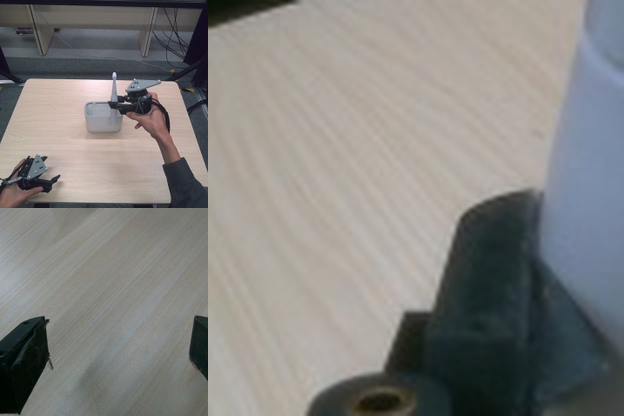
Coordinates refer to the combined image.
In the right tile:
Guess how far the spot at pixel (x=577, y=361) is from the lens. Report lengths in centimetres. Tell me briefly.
About 8.7 cm.
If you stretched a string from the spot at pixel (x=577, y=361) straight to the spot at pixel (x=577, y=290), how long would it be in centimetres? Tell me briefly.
Roughly 0.7 cm in a straight line.
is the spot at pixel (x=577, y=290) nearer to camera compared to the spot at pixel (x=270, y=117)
yes
